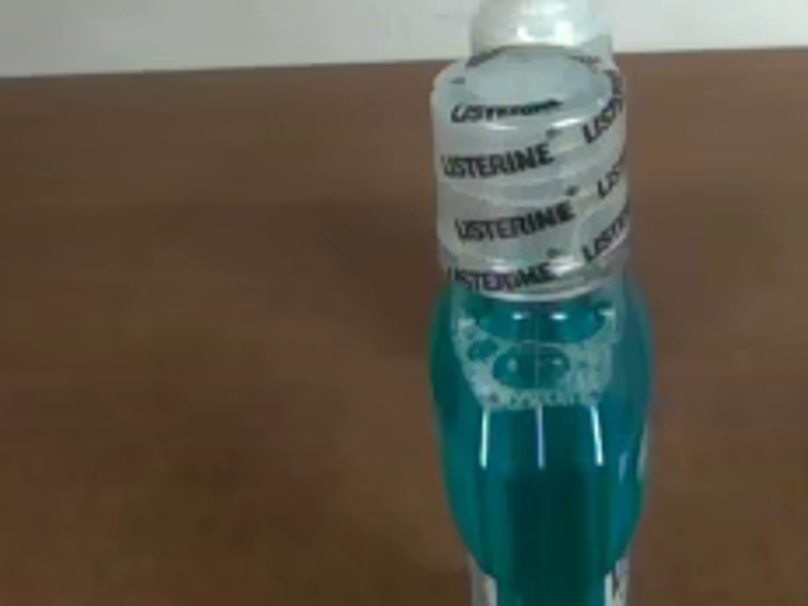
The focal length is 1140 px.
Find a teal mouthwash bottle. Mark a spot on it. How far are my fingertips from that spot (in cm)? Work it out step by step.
Where the fingertips would meet: at (472, 601), depth ≈ 9.5 cm
Teal mouthwash bottle: at (533, 439), depth ≈ 17.5 cm
Forward = object depth − fingertip depth = 17.5 − 9.5 = 8.0 cm
Right of the fingertips ≈ 0.9 cm
Down from the fingertips ≈ 0.3 cm
Total distance = √(forward² + right² + down²) = √(8.0² + 0.9² + 0.3²) = 8.1 cm
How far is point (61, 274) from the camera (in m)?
0.458
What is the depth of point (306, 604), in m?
0.309
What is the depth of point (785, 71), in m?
0.593
